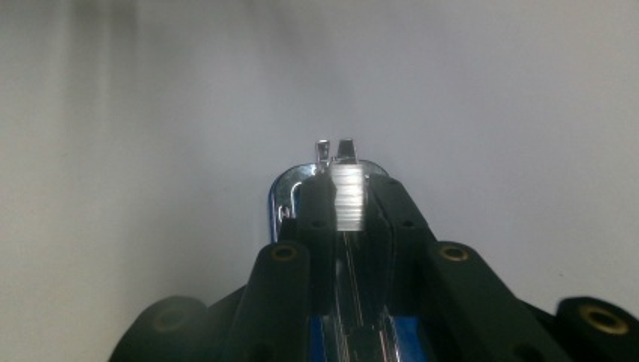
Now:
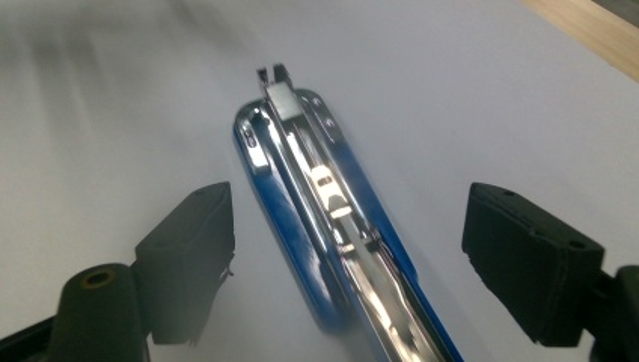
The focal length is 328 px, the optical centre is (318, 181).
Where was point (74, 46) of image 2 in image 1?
[123, 21]
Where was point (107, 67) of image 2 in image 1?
[150, 58]
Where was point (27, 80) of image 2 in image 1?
[63, 56]
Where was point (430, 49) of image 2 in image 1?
[560, 130]
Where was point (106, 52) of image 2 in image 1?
[154, 37]
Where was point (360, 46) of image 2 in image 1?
[464, 102]
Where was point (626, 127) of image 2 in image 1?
out of view
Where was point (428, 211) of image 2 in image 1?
out of view
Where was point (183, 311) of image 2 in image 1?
on the gripper
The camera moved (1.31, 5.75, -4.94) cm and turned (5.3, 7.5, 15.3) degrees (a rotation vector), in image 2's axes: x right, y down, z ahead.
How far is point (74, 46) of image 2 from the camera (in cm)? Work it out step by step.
Match in image 1: (123, 21)
Lens distortion: small
With the camera's turn undone = (123, 21) rotated by (-5.3, -7.5, -15.3) degrees = (33, 109)
Shift in y = 109 - 46 = 63 px
Pixels from centre = 109 - 181 = -72 px
Depth = (focal length · move down - pixels from centre · move ahead) / shift = (328 · 5.75 - (-72) · (-4.94)) / 63 = (1886 - 355.68) / 63 = 1530.32 / 63 = 24.3 cm
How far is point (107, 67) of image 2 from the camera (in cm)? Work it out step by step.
Match in image 1: (150, 58)
Lens distortion: small
With the camera's turn undone = (150, 58) rotated by (-5.3, -7.5, -15.3) degrees = (72, 139)
Shift in y = 139 - 67 = 72 px
Pixels from centre = 139 - 181 = -42 px
Depth = (focal length · move down - pixels from centre · move ahead) / shift = (328 · 5.75 - (-42) · (-4.94)) / 72 = (1886 - 207.48) / 72 = 1678.52 / 72 = 23.3 cm
